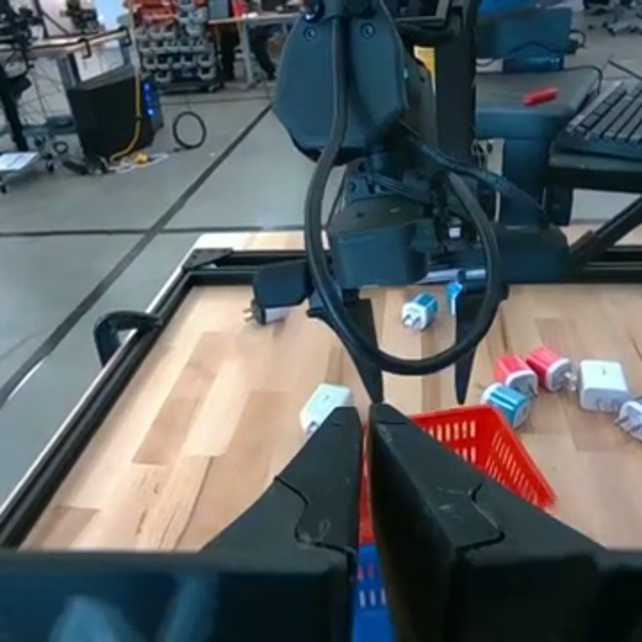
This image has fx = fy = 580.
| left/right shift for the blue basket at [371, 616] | Right 1.1 in. |
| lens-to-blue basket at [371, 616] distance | 15.0 in. |
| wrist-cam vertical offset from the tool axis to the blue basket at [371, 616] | Down 10.0 in. |
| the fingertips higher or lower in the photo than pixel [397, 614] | Higher. |
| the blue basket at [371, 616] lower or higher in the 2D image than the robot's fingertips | Lower. |
